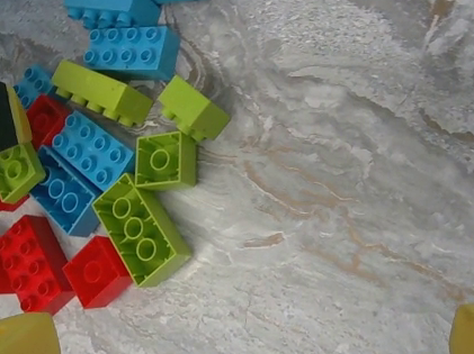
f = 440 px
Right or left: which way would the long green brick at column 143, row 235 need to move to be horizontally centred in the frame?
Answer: right
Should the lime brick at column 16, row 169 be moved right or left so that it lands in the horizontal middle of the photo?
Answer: right
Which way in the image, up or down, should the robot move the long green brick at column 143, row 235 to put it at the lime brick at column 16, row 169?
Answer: up
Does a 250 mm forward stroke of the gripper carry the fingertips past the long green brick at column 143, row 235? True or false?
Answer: true
